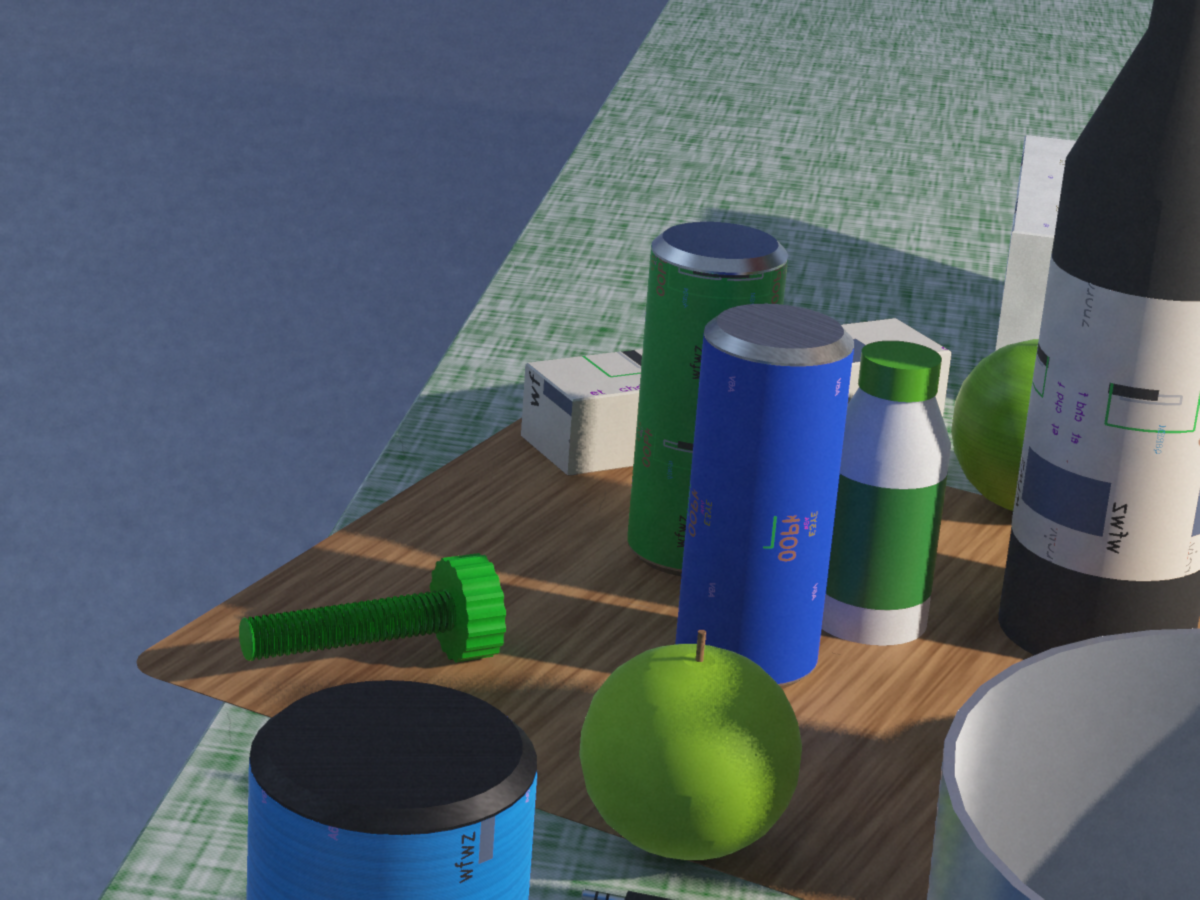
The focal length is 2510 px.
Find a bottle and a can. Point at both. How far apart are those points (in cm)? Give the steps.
Bottle: pixel (888, 498), depth ≈ 93.2 cm
Can: pixel (765, 484), depth ≈ 87.8 cm
Gap in the image plane ≈ 5.0 cm
Depth gap = 93.2 - 87.8 = 5.4 cm
Straight-line distance = sqrt(gap in the image plane^2 + depth gap^2) = sqrt(5.0^2 + 5.4^2) = 7.4 cm
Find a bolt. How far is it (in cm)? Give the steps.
Pixel: (443, 612)
Edge pixels: (240, 639), (503, 602)
Apparent size = sqrt((503 - 240)^2 + (639 - 602)^2) = 266 px
Real size ≈ 9.5 cm
Distance = focal length * real size / apparent size = 2510 * 9.5 / 266 = 89.6 cm
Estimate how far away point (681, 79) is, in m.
1.722
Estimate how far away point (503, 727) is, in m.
0.657
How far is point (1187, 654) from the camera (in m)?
0.726
